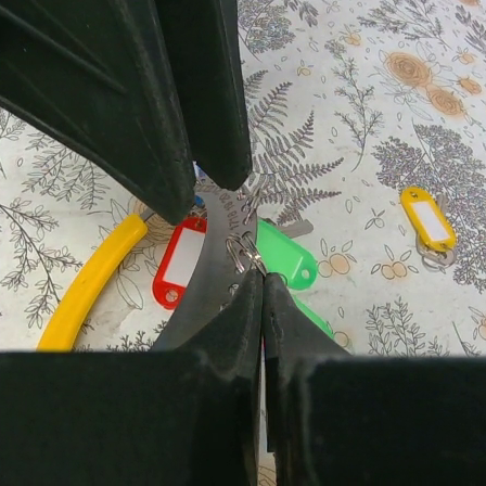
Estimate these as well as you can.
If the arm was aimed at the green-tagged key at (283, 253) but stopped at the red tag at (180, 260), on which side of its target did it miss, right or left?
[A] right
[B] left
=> [B] left
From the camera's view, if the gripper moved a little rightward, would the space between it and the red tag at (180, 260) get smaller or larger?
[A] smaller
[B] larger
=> [B] larger
